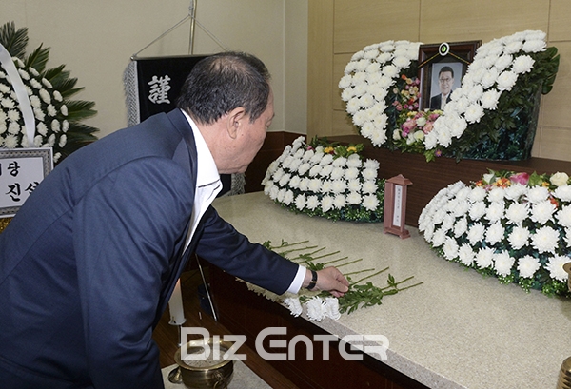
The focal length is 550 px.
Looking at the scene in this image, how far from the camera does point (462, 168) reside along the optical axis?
2398 mm

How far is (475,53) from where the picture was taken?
2.45 m

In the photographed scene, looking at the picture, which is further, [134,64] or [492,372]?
[134,64]

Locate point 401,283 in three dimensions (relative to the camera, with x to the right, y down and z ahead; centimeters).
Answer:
(42, 32, 199)

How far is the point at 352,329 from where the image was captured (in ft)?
5.47

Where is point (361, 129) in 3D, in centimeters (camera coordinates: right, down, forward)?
(38, -32, 276)

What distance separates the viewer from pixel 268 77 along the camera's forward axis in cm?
134

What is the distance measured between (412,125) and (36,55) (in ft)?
7.33

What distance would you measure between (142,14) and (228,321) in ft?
7.08

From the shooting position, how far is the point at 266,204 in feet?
10.6

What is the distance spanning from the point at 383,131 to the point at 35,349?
1.85m

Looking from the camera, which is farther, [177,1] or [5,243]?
[177,1]

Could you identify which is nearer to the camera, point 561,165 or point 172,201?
point 172,201

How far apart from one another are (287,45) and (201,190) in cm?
327

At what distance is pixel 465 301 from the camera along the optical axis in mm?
1830

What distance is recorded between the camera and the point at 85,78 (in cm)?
362

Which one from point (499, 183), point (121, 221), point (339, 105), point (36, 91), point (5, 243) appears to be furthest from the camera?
point (339, 105)

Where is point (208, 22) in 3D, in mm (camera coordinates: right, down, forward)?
(-563, -1265, 4059)

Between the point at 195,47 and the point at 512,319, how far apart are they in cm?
310

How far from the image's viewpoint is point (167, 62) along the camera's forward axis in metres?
3.49

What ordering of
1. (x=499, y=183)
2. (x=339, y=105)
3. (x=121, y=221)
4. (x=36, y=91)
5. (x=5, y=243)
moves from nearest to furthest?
(x=121, y=221) < (x=5, y=243) < (x=499, y=183) < (x=36, y=91) < (x=339, y=105)

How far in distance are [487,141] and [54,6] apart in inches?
108

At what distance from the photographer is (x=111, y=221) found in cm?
106
